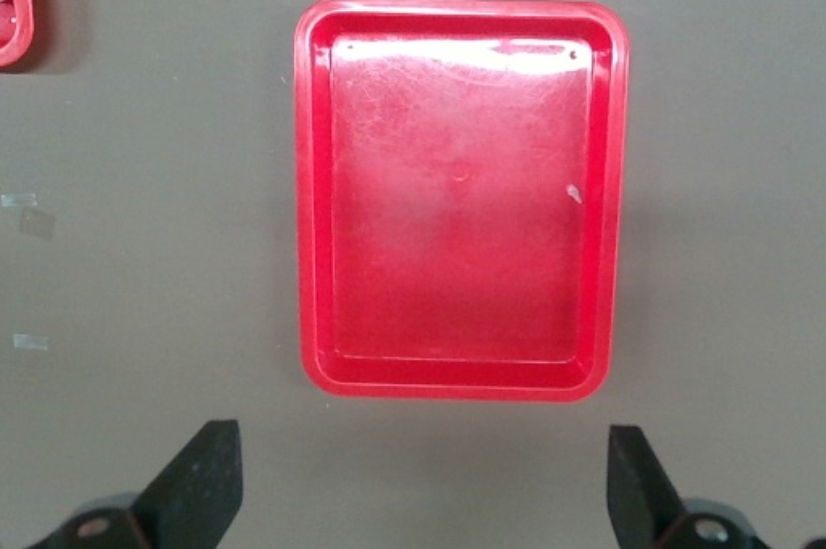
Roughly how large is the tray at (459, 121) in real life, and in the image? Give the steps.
Actual size ≈ 32.9 cm
Opposite edges: (453, 398), (462, 1)
Apparent size = √((462 - 453)² + (398 - 1)²) = 397 px
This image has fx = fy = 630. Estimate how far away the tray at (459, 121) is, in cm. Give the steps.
Distance from the camera = focal length × actual size / apparent size = 630 × 32.9 / 397 = 52.2 cm
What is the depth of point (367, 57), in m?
0.520
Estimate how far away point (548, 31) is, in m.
0.507
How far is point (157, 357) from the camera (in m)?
0.570
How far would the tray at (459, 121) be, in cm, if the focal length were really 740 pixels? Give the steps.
Distance from the camera = focal length × actual size / apparent size = 740 × 32.9 / 397 = 61.3 cm
